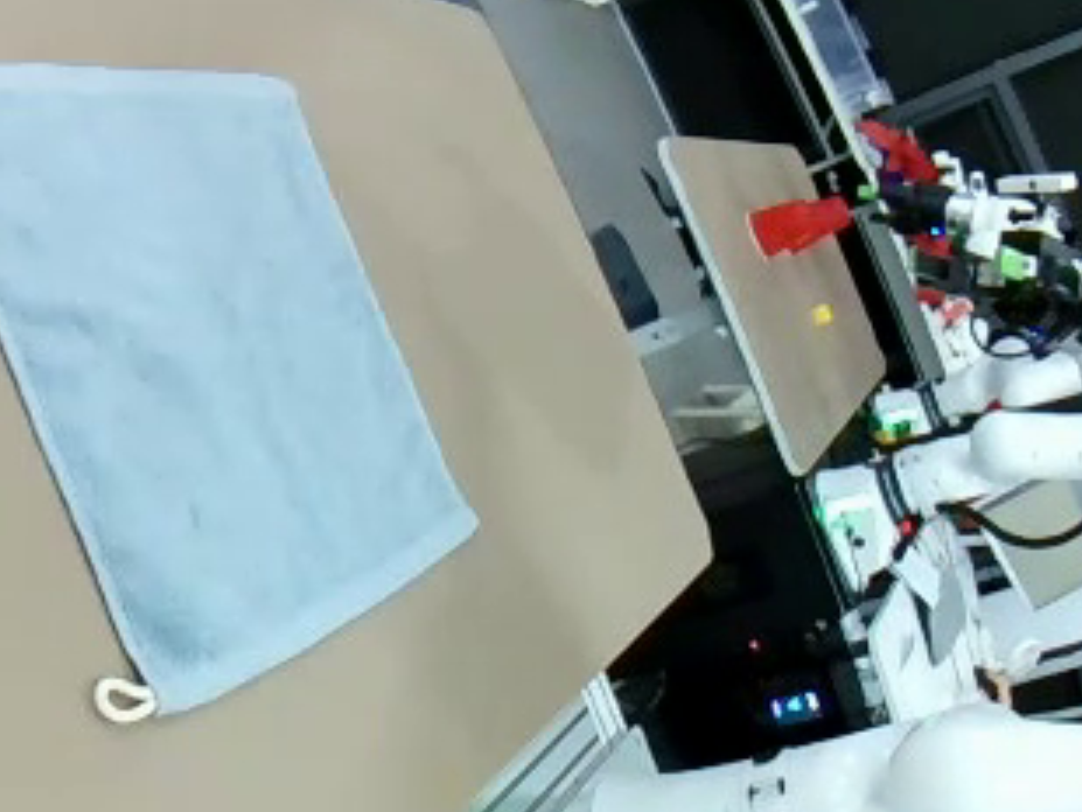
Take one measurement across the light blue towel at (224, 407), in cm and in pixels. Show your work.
Real span ≈ 34.7 cm
Edges: (79, 68), (322, 634)
Span in pixels = √((322 − 79)² + (634 − 68)²) = 616 px
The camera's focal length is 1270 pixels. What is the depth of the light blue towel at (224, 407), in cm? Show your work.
Depth = focal length × real span / span in pixels = 1270 × 34.7 / 616 = 71.5 cm
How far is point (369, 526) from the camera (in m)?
0.760
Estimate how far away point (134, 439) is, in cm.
61.8
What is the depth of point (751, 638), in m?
2.290
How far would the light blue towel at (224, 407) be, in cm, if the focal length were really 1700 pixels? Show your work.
Depth = focal length × real span / span in pixels = 1700 × 34.7 / 616 = 95.8 cm
